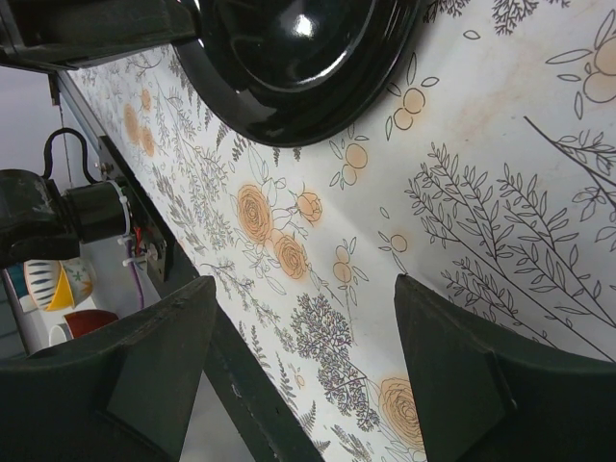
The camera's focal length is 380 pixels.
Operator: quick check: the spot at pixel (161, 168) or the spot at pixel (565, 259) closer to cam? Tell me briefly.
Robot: Looks like the spot at pixel (565, 259).
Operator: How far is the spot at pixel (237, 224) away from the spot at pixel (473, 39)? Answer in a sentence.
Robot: I get 7.4 inches.
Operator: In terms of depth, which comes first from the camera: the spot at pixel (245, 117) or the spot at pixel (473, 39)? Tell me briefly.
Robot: The spot at pixel (473, 39), I think.
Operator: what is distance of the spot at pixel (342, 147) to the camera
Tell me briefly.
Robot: Approximately 6.9 inches.
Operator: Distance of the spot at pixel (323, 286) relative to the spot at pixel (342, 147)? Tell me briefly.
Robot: Roughly 3.1 inches in a straight line.
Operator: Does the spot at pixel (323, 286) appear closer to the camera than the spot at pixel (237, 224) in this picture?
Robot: yes
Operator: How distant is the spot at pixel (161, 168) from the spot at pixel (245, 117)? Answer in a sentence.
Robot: I get 7.3 inches.
